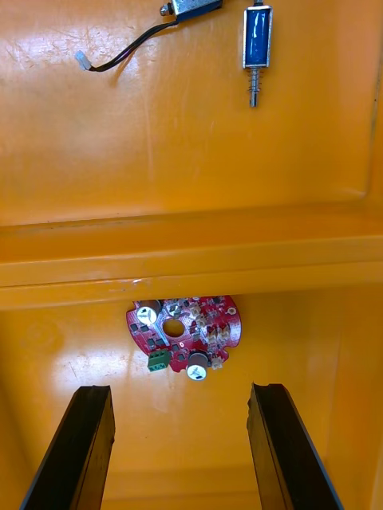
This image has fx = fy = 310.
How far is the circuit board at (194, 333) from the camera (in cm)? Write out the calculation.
True span ≈ 8.8 cm
Edges: (133, 339), (241, 329)
Span in pixels = √((241 − 133)² + (339 − 329)²) = 108 px
Distance from the camera = focal length × true span ÷ span in pixels = 310 × 8.8 ÷ 108 = 25.3 cm
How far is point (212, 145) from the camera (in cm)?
21.4
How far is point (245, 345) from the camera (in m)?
0.266
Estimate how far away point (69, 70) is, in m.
0.198
